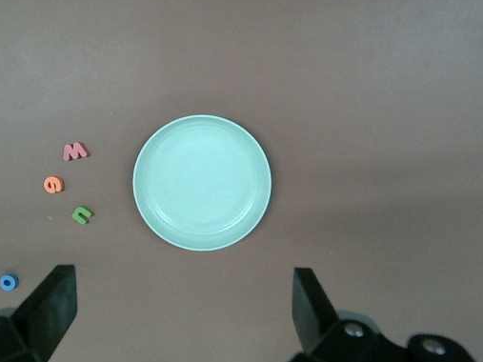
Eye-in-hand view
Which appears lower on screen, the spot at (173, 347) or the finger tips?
The spot at (173, 347)
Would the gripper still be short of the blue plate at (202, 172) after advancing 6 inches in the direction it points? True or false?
True
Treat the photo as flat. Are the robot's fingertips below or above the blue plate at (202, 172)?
Below
